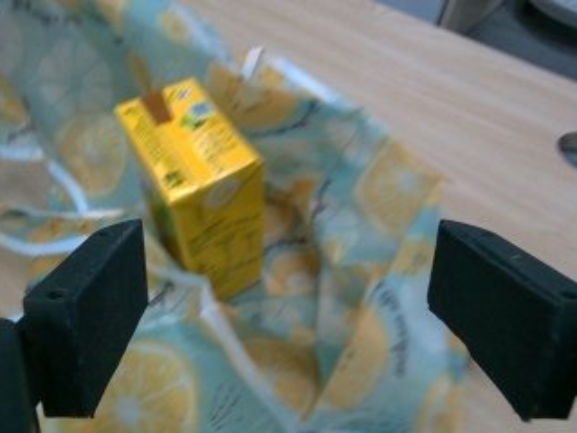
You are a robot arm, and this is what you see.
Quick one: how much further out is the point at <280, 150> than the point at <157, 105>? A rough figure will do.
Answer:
About 5 cm
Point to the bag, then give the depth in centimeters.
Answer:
<343, 271>, 20 cm
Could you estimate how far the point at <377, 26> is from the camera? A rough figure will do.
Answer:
About 42 cm
